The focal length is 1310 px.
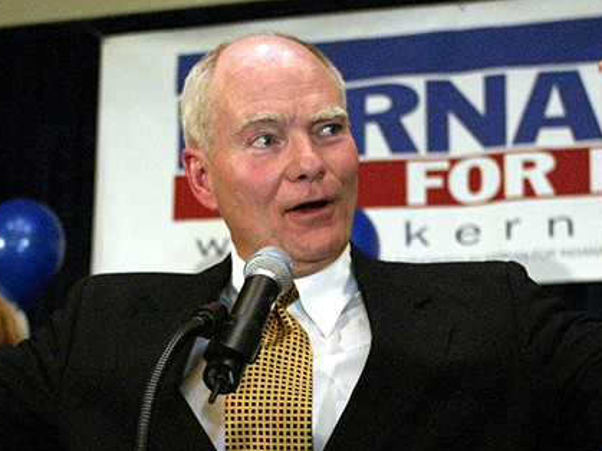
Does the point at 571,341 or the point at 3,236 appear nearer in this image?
the point at 571,341

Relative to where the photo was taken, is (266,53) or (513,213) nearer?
(266,53)

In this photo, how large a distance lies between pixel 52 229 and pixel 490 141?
1665 mm

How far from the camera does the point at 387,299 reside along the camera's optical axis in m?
1.81

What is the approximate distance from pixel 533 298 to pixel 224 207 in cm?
48

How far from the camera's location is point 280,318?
1808mm

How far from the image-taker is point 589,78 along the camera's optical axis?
4.86 metres

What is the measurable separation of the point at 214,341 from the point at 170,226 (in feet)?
12.7

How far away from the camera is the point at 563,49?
4.93m

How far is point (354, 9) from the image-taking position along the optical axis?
5.32 m

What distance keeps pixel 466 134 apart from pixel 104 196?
1.53m

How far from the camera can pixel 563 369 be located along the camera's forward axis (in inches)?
67.7

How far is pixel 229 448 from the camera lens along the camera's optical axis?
1.69 m

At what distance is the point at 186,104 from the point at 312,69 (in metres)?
0.25

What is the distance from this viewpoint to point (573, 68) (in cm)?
489

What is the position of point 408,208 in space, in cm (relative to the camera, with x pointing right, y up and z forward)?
(41, 6, 499)

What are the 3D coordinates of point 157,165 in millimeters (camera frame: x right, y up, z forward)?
(-588, 244, 5350)

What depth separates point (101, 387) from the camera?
5.70 ft

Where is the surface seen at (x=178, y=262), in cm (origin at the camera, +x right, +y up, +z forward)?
(-48, -15, 519)

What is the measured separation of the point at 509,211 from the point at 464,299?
3107 mm

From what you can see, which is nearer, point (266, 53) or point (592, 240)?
point (266, 53)
